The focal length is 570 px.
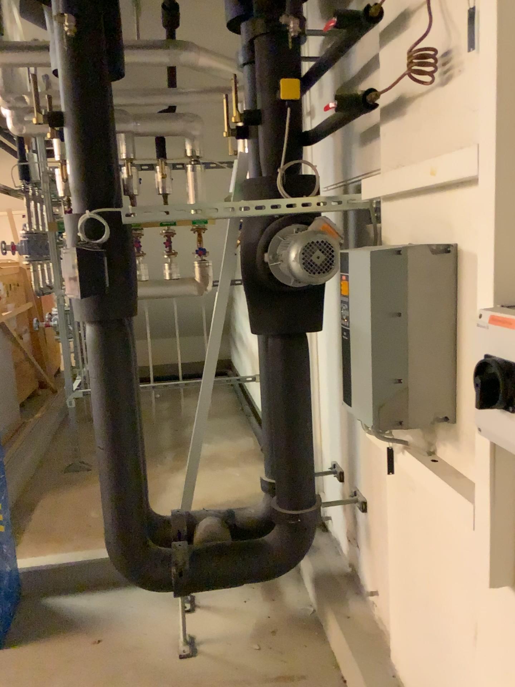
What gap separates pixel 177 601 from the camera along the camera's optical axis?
2.46m

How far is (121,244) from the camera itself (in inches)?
71.1

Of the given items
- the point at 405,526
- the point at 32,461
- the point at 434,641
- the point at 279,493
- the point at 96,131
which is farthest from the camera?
the point at 32,461

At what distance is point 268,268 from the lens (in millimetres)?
1842

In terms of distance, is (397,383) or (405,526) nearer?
(397,383)

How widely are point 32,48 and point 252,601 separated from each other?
281cm

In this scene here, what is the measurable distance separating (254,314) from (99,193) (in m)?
0.66

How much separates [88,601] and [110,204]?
1.73 m

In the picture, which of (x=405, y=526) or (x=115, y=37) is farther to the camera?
(x=115, y=37)

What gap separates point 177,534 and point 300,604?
0.62m

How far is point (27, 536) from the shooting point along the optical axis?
9.91 ft

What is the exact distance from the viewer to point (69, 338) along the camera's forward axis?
3.85 metres

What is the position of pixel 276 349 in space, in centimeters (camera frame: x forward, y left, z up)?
(215, -8, -5)

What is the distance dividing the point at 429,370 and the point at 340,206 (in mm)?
966

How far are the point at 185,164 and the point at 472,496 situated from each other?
2.90 metres

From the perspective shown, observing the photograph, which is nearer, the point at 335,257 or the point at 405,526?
the point at 335,257

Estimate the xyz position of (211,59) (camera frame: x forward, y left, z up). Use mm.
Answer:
(3031, 237, 1474)

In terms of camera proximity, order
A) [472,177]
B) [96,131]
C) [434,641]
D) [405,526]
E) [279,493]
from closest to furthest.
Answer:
1. [472,177]
2. [434,641]
3. [405,526]
4. [96,131]
5. [279,493]

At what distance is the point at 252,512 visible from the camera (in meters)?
2.44

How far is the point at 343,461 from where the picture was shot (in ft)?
7.87

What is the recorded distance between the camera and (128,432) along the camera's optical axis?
2.02 m

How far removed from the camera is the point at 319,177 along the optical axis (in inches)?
82.6

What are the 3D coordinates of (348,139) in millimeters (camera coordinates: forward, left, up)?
(2016, -327, 695)
